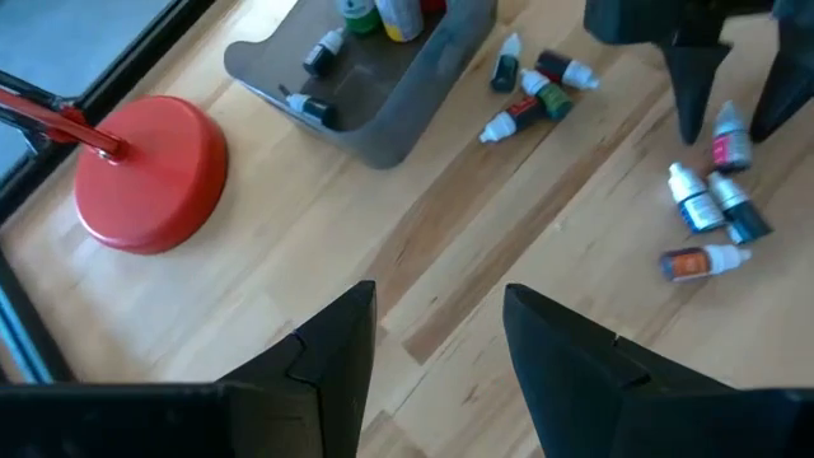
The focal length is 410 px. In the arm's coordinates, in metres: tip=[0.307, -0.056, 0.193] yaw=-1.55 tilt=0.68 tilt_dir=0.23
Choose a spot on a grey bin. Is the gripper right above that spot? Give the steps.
Grey bin: at (372, 131)
Going straight down, the gripper lands at: (469, 342)
Offset right in the image ≈ -0.054 m
Offset up in the image ≈ 0.126 m
Image right, in the arm's axes = (cos(yaw), sin(yaw)) = (cos(-1.55), sin(-1.55)) = (0.021, -1.000)
Image up, in the arm's axes = (-sin(yaw), cos(yaw)) = (1.000, 0.021)
Move = offset right * image right + offset up * image up = -0.054 * (0.021, -1.000) + 0.126 * (1.000, 0.021) = (0.125, 0.057) m
Target = tip + move = (0.307, -0.056) + (0.125, 0.057) = (0.432, 0.001) m
Length of the move = sqrt(0.125^2 + 0.057^2) = 0.137 m
Lined up (within 0.02 m)? 0.137 >= 0.02, so no
